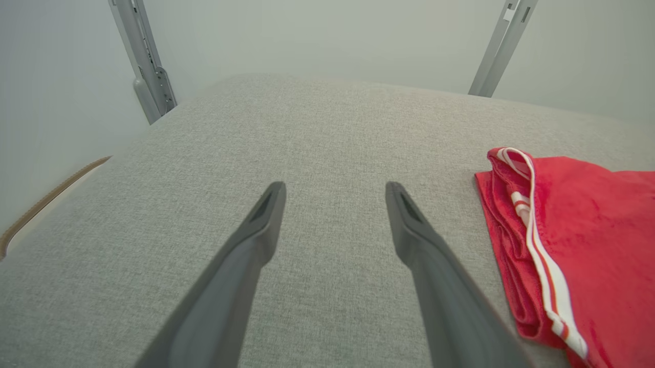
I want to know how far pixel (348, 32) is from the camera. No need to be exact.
Around 26 inches.

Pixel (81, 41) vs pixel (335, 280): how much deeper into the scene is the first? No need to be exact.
Approximately 13 inches.

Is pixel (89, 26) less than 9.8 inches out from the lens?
no

